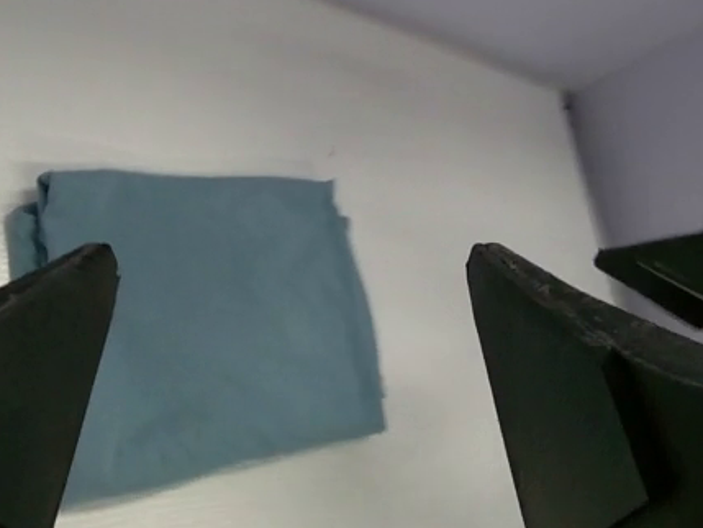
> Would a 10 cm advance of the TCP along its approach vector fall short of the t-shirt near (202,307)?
yes
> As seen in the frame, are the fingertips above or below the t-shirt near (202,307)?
above
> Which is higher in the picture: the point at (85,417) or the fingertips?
the fingertips
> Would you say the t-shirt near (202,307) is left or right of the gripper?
left
